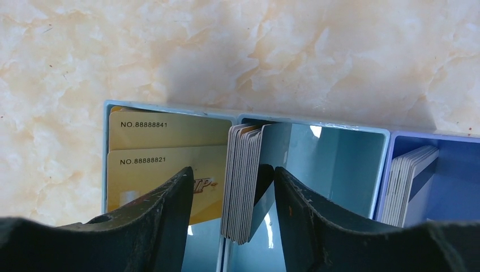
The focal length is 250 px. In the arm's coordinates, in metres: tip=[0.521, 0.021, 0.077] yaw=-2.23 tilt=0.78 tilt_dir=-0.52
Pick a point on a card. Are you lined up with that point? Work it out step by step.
Card: at (140, 167)
Spot straight below the gripper: (233, 171)
Offset right in the picture: about -0.049 m
Offset up in the picture: about 0.005 m
Picture right, in the arm's axes = (cos(yaw), sin(yaw)) = (cos(-2.23), sin(-2.23)) = (-0.612, -0.790)
Picture up, in the arm's axes = (-sin(yaw), cos(yaw)) = (0.790, -0.612)
Move = offset right * picture right + offset up * picture up = -0.049 * (-0.612, -0.790) + 0.005 * (0.790, -0.612) = (0.034, 0.036) m
Goal = tip + move = (0.521, 0.021) + (0.034, 0.036) = (0.555, 0.057) m
Distance to move = sqrt(0.034^2 + 0.036^2) = 0.050 m
Lined up (within 0.02 m)? 0.050 >= 0.02, so no
